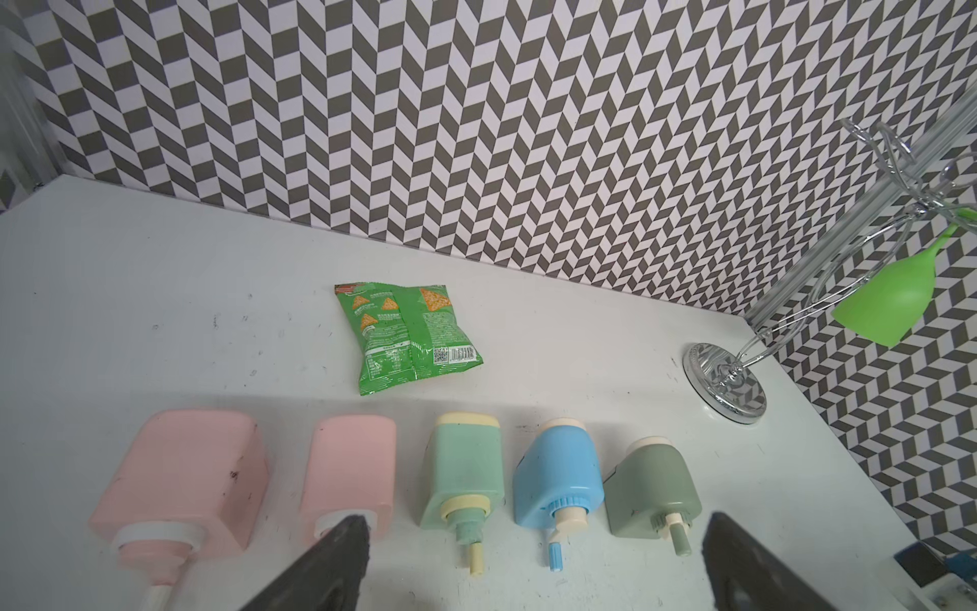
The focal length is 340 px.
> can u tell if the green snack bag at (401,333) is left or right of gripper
left
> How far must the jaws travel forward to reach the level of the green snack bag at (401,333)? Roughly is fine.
257 mm
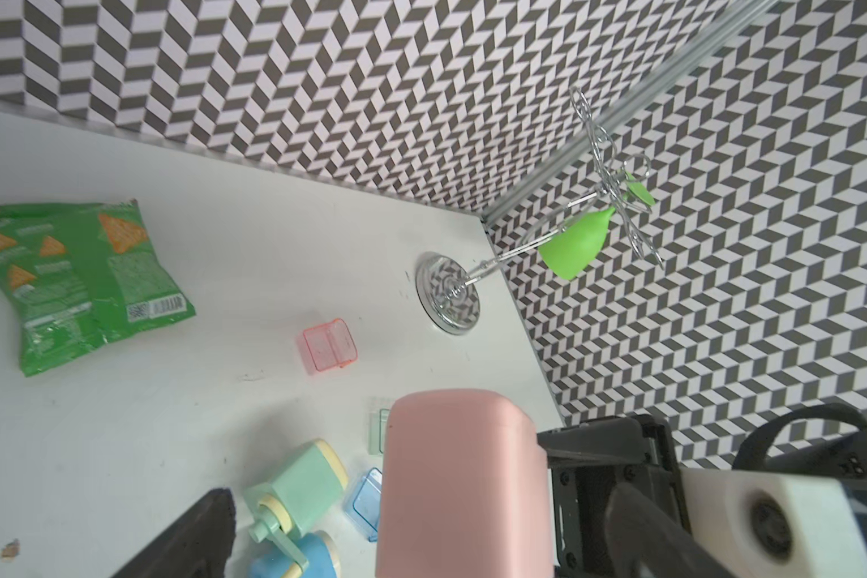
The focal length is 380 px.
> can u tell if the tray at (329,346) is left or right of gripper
left
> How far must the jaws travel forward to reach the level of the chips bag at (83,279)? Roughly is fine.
242 mm
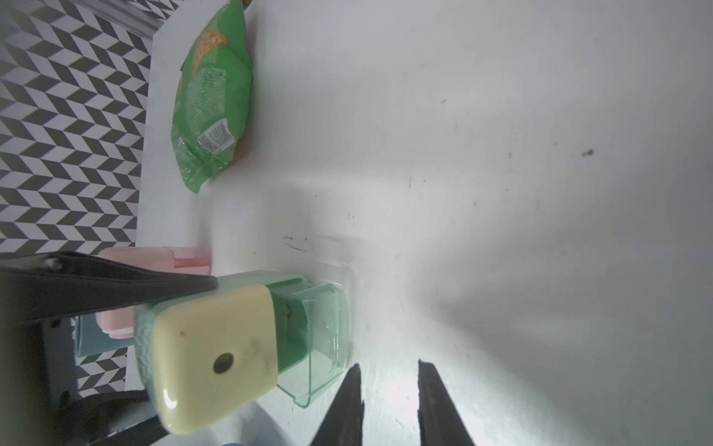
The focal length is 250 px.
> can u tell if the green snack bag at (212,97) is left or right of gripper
left
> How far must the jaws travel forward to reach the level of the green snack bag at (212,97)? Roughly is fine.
167 mm
